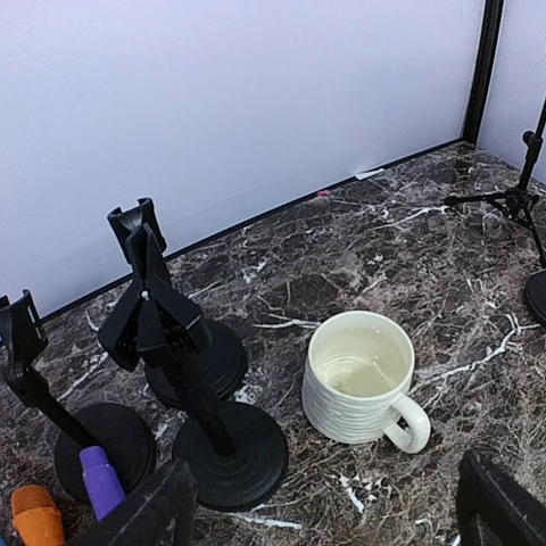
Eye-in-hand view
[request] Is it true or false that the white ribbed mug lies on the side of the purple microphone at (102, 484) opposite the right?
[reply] False.
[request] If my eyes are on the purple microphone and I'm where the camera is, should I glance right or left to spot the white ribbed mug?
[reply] Right.
